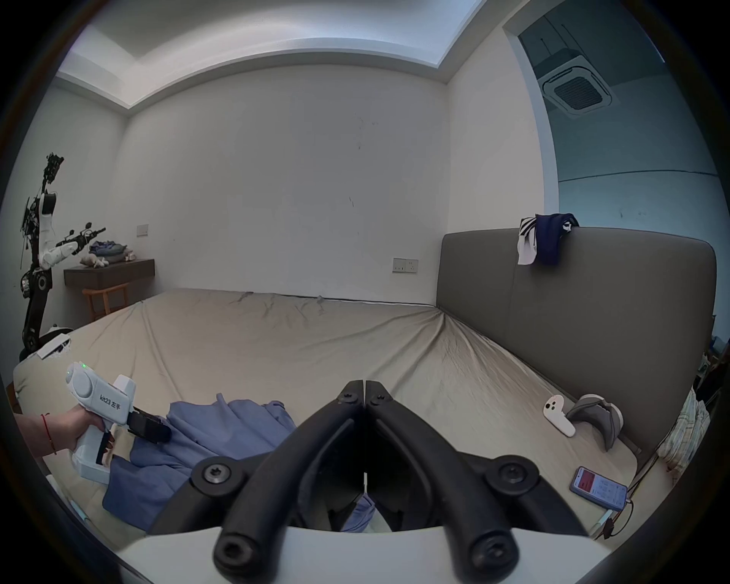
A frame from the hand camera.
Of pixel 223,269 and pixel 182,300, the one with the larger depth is pixel 223,269.
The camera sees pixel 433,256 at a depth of 4.8 ft.
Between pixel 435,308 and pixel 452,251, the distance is 1.3 ft.
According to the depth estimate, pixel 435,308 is 4.7 ft from the camera.
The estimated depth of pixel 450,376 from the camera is 1.9 ft.
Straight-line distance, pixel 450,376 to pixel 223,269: 4.9 ft.
